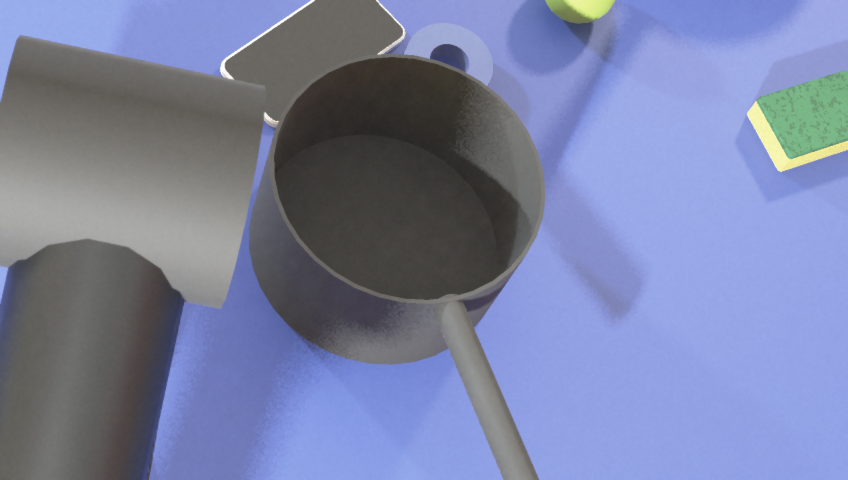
Question: Would you say the sponge @ (804, 121) is behind the spot at (156, 329), depth-wise, from the camera's view? Return a boolean.
Answer: True

Question: Estimate how far from the lens the spot at (416, 289) is. (Unit: metres) Roughly is fine. Reply in plain English.
Answer: Estimated at 1.6 m.

Question: How far away does the phone @ (311, 47) sit from the point where this was shot, in metres? Roughly is fine. Reply in plain English.
Answer: About 1.6 m from the camera.

Question: What distance is the pot @ (400, 221) from the camera at, in metres? Roughly is fine. Reply in plain English.
Answer: It's 1.6 m away.

Question: what's the real distance the sponge @ (804, 121) to the pot @ (400, 221)
(Unit: metres) Roughly is fine. Reply in plain English.
Answer: Roughly 0.3 m in a straight line.

Question: Give the depth of the spot at (353, 165) relative to the camera. (Unit: metres) Roughly is fine. Reply in plain English.
Answer: Its depth is about 1.6 m.

Question: What distance separates the spot at (362, 156) from the camera, in metres? Roughly is fine. Reply in plain English.
Answer: Maybe 1.6 m.

Question: Need depth of the spot at (75, 19) from the camera. (Unit: metres) Roughly is fine. Reply in plain English.
Answer: 1.6 m from the camera.

